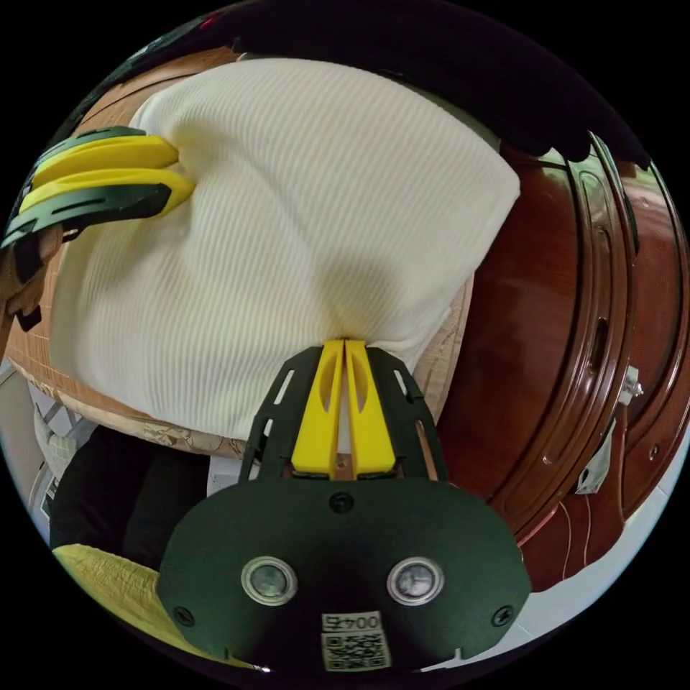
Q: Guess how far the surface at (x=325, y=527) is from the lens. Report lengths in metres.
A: ~0.039 metres
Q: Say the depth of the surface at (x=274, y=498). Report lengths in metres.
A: ~0.044 metres
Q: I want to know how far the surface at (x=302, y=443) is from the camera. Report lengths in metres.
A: ~0.065 metres
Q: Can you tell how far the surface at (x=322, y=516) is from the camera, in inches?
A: ~1.6 inches
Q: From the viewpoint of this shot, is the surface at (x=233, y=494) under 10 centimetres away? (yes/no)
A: yes
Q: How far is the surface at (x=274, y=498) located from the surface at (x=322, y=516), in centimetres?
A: ~1.4 centimetres
